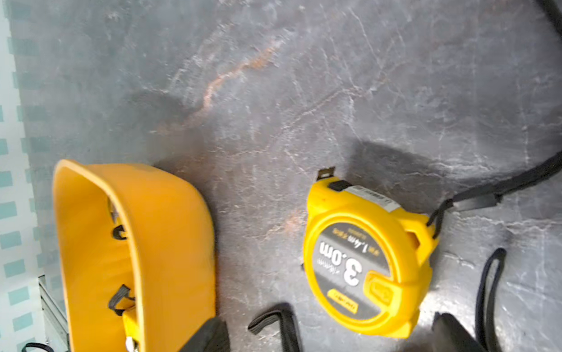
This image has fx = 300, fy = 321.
### Please report the distance between the lens and point (25, 231).
(A) 28.9 in
(B) 14.8 in
A

### Range to point (197, 94)?
(A) 14.0 in
(B) 28.4 in
(C) 9.9 in
(D) 20.0 in
C

### Point (158, 45) and point (360, 35): which of them is farther from the lens?
(A) point (158, 45)
(B) point (360, 35)
A

### Report the depth value at point (533, 122).
(A) 4.0 in
(B) 1.0 in
(C) 2.0 in
A

### Where along the depth axis is point (135, 45), counting from the camera?
(A) 20.6 in
(B) 12.1 in
B

### Say whether point (88, 265) is located less than 10 in from the camera that shot this.
(A) No
(B) Yes
A

